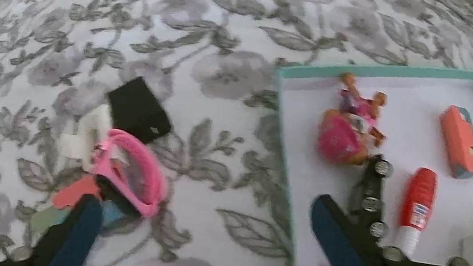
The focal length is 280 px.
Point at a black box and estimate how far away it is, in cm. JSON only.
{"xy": [139, 111], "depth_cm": 21.6}
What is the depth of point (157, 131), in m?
0.227
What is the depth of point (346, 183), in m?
0.193
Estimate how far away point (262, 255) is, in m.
0.180
